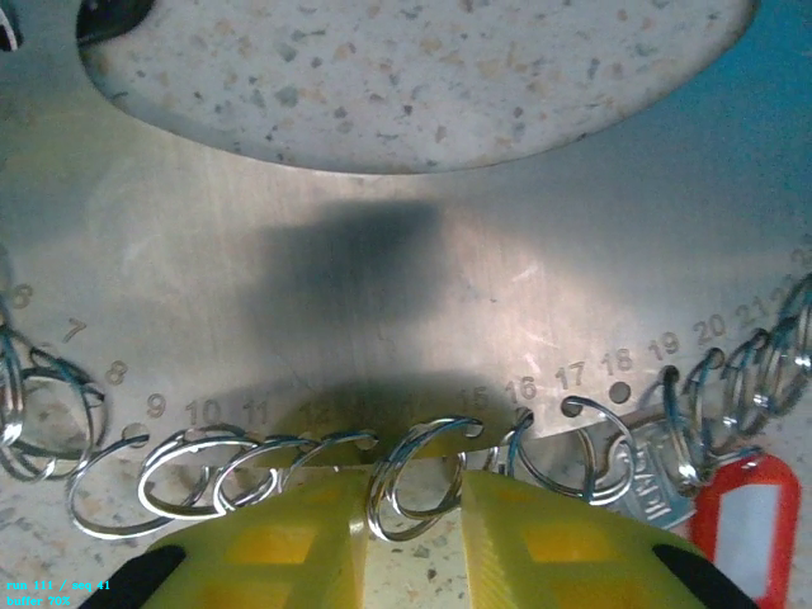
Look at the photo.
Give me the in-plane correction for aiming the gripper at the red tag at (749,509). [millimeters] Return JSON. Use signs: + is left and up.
{"left_mm": -74, "up_mm": -16}
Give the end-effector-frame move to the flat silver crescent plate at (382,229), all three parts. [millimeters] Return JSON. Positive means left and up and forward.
{"left_mm": 6, "up_mm": 45, "forward_mm": 19}
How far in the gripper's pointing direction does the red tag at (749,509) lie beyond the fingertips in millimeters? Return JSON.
{"answer_mm": 10}
